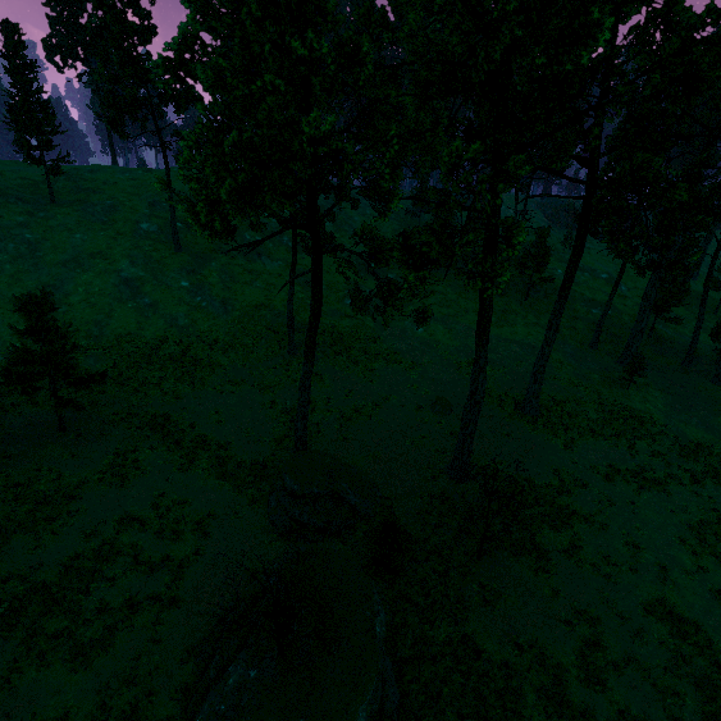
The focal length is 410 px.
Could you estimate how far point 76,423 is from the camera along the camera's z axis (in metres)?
27.2

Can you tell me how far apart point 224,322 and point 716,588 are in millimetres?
38589

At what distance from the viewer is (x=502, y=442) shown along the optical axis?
2788 centimetres

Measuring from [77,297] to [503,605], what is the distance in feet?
134

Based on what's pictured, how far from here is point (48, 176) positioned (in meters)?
46.8

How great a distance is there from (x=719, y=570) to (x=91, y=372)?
1617 inches

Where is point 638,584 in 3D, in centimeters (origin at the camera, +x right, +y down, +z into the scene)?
(1288, 1037, 1835)

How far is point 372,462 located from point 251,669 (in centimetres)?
1405

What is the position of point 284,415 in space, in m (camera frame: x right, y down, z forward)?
(-5.28, 3.90, 29.24)

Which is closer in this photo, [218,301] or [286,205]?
[286,205]

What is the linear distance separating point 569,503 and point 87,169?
6889 cm

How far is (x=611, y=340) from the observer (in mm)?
43597

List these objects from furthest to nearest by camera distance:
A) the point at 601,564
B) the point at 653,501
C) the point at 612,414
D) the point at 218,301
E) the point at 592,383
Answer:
the point at 218,301 → the point at 592,383 → the point at 612,414 → the point at 653,501 → the point at 601,564

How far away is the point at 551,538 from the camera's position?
20.6 m

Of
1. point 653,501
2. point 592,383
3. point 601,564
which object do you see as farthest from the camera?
point 592,383

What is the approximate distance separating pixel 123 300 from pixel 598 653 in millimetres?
42817

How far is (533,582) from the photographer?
60.3 feet

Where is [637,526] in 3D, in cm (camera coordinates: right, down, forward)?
(1496, 899, 2143)

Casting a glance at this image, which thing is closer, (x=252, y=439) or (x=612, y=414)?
(x=252, y=439)

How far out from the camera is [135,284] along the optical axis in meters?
41.0

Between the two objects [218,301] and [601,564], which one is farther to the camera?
[218,301]

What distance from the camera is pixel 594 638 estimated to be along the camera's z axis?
1619cm

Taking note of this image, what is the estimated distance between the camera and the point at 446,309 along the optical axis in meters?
46.2
